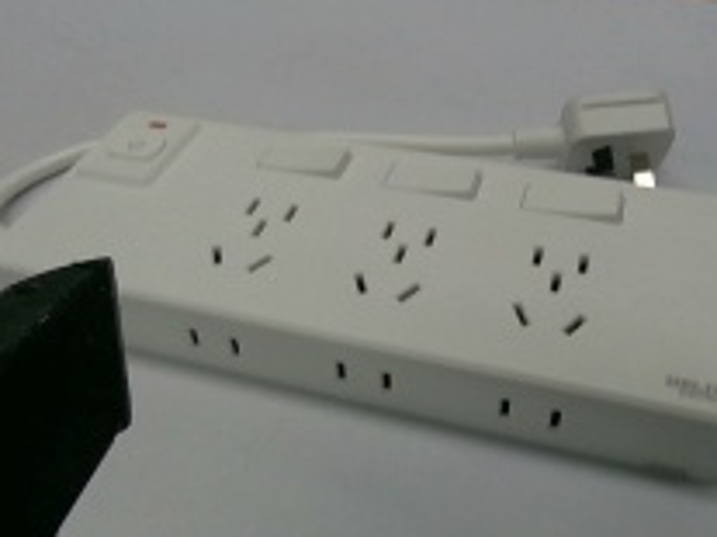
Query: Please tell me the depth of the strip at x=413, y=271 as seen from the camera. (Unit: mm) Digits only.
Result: 209
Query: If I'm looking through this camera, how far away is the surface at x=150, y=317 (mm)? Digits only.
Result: 215
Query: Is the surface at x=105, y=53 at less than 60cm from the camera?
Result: Yes.
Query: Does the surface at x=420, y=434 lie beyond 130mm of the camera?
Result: Yes.
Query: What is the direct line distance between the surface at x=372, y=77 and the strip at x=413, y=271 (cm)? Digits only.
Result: 15.6
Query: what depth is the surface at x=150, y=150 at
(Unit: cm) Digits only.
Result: 25.6
